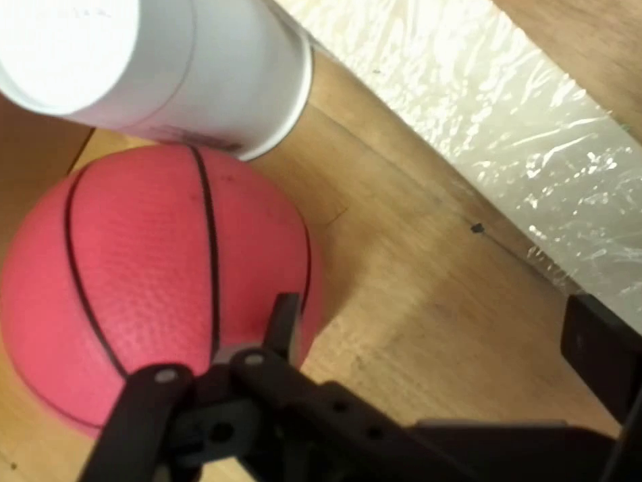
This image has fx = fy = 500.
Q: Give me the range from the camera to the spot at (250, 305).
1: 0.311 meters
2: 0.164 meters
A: 2
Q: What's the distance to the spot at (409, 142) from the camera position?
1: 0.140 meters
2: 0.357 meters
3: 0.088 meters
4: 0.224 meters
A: 4
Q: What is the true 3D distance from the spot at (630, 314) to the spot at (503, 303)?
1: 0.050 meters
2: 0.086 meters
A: 1
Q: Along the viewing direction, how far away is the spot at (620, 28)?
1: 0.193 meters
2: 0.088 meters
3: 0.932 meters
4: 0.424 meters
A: 1
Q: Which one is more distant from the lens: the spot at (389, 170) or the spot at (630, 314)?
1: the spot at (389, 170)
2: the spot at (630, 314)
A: 1
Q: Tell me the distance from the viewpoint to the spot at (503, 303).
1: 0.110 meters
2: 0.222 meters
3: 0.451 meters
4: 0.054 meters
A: 2
